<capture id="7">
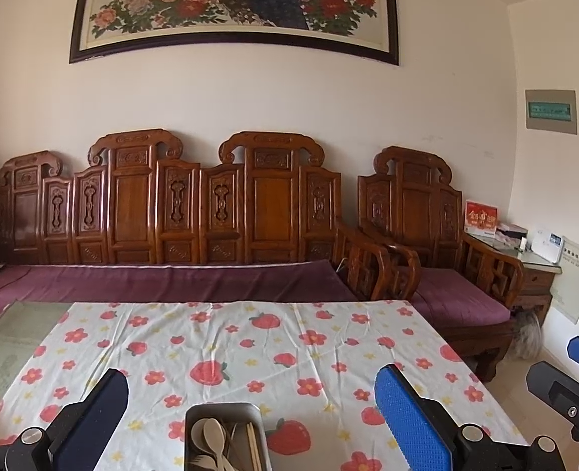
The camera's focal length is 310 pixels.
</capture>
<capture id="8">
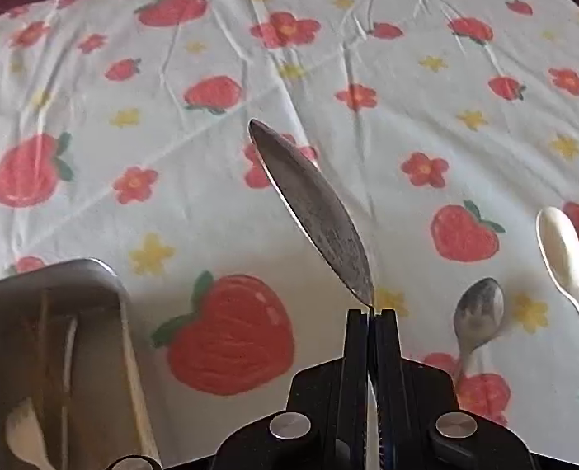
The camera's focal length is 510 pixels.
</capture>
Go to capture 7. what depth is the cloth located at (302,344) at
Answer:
0.7 meters
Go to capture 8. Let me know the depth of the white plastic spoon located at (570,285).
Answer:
0.3 meters
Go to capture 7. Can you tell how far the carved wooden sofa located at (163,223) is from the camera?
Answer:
1.4 meters
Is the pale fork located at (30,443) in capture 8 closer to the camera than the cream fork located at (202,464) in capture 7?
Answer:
yes
